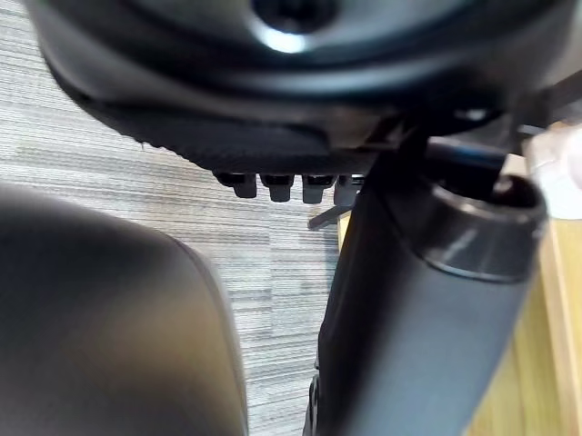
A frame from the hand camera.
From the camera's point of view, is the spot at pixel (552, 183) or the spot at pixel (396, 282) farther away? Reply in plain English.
In this photo, of the spot at pixel (396, 282) and the spot at pixel (552, 183), the more distant one is the spot at pixel (552, 183).
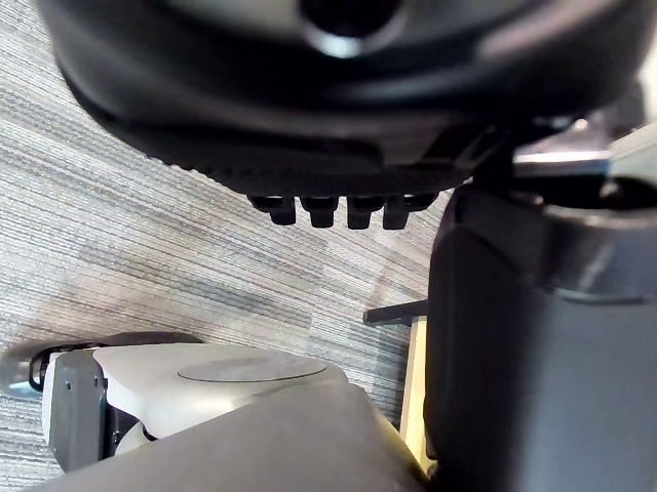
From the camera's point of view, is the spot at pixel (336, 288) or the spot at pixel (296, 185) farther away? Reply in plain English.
In this photo, of the spot at pixel (296, 185) and the spot at pixel (336, 288), the more distant one is the spot at pixel (336, 288).
